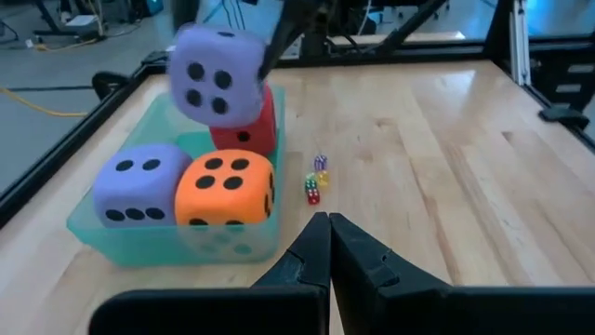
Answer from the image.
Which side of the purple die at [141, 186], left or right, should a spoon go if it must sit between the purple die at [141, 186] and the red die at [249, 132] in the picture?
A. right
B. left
A.

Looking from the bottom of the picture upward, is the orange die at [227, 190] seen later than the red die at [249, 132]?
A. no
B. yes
A.

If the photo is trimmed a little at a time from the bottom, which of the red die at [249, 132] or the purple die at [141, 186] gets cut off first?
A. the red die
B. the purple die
B.

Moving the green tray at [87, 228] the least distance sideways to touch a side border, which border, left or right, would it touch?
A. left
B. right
A.

